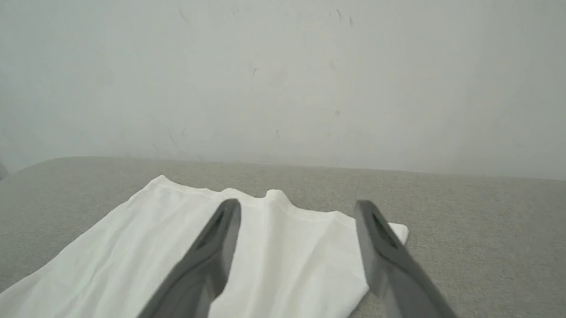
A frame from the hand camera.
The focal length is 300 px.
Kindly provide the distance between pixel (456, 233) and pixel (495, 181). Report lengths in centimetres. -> 15.2 cm.
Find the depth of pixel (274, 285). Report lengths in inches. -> 10.4 in.
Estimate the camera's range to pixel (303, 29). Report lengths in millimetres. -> 500 mm.
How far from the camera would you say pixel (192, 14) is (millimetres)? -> 544 mm.
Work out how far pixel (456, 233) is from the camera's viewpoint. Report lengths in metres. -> 0.300 m.
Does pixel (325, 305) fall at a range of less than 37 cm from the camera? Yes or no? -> Yes.
